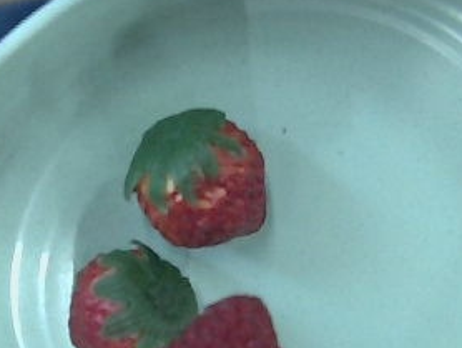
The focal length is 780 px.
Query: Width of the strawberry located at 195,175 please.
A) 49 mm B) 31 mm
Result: B)
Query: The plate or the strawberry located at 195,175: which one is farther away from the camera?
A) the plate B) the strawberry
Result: A)
